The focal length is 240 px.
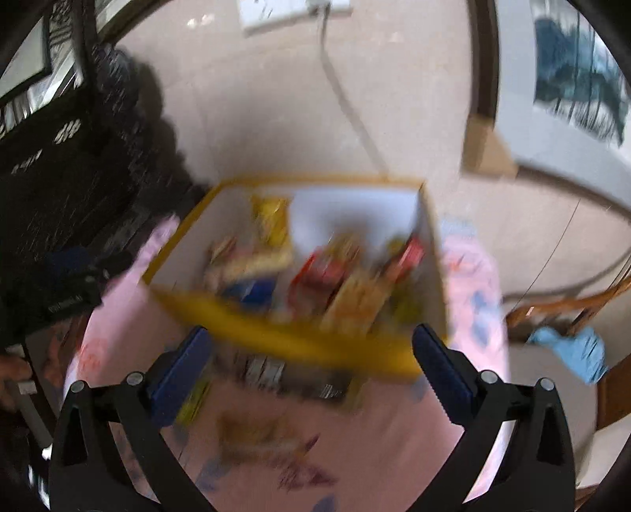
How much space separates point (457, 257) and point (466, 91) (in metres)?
0.273

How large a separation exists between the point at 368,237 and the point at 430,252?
0.159 m

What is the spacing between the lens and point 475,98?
0.246 m

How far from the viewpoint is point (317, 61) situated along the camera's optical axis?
0.281m

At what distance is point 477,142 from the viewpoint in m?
0.268

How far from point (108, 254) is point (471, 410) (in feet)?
1.913

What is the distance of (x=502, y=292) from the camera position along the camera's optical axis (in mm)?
519

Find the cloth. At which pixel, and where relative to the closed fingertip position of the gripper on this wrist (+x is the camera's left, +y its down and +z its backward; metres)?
[355,453], offset (-0.043, 0.169, -0.062)

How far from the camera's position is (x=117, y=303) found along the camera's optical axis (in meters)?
0.377

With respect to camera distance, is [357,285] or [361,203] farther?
[361,203]

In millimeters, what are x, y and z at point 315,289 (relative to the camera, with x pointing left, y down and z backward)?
(-3, 39, -297)

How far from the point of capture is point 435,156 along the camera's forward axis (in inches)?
13.64

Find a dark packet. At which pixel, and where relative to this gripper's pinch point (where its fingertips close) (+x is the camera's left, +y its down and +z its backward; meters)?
(292,374), offset (0.022, 0.085, -0.103)

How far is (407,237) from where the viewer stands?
1.207ft

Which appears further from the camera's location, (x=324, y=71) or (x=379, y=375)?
(x=324, y=71)

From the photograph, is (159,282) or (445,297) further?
(159,282)

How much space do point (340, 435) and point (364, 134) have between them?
1.391 feet

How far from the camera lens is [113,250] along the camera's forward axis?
0.389m

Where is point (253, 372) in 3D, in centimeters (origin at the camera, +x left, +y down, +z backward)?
(6.4, 12.4, -23.6)
